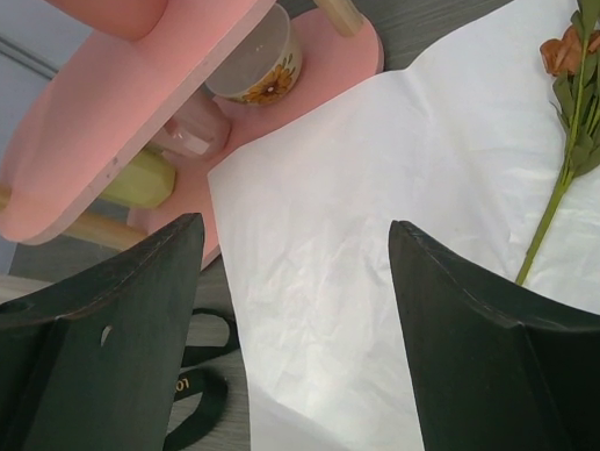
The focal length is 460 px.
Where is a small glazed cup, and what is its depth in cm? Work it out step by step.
Position in the image: (260, 71)
Edge pixels: (234, 100), (295, 32)
Size in pixels = sqrt((295 - 234)**2 + (100 - 32)**2) = 91 px
Actual size ~ 9.1 cm
Depth = focal length * actual size / size in pixels = 460 * 9.1 / 91 = 46.0 cm
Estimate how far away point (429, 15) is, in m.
0.477
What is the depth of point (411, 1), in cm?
49.8
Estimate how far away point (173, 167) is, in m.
0.553
